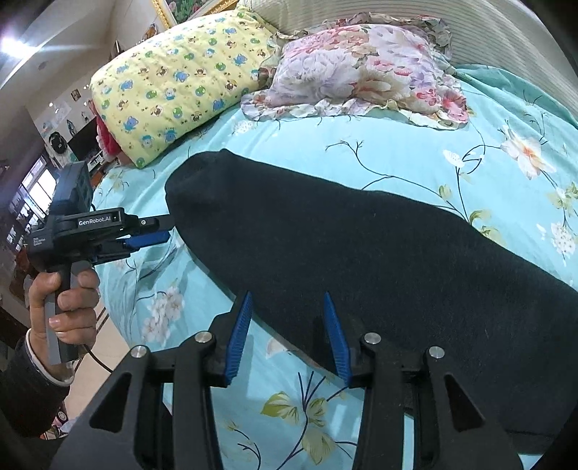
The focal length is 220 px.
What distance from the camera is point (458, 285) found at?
0.13 meters

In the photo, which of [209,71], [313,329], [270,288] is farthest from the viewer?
[209,71]

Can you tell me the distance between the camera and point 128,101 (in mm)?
331

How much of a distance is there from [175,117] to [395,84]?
0.45 meters

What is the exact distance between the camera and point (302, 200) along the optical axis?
0.22 meters

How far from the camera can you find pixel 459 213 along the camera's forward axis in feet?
0.57

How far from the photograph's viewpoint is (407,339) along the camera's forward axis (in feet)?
0.41

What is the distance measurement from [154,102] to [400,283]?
1.821 feet

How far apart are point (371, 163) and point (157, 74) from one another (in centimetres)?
51.7

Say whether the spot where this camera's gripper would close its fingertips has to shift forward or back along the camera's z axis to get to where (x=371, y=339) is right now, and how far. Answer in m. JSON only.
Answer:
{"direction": "back", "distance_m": 0.054}

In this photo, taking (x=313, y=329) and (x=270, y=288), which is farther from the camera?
(x=270, y=288)

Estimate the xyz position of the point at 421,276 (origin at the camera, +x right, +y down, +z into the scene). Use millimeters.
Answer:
(101, 29, 143)

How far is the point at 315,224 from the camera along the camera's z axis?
0.20m

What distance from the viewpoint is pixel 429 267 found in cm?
14.4

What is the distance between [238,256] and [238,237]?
0.073 ft

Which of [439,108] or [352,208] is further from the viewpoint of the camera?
[439,108]

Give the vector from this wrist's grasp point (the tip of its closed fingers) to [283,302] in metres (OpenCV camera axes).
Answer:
(-0.004, 0.014, 0.042)

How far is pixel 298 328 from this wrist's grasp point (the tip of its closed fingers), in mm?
42

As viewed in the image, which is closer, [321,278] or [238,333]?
[238,333]

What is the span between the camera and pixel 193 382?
0.05m

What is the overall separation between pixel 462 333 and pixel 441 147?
240 millimetres

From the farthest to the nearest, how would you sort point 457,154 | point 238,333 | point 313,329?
point 457,154 → point 313,329 → point 238,333

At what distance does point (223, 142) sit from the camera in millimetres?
405

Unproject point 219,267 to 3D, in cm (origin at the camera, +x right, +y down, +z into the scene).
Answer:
(-6.7, 2.9, 21.2)

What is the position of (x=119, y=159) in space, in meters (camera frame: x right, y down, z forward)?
(-0.424, -0.198, 0.417)

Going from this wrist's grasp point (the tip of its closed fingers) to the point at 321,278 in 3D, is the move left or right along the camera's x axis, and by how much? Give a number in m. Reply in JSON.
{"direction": "right", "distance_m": 0.026}

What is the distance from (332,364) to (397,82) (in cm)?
41.1
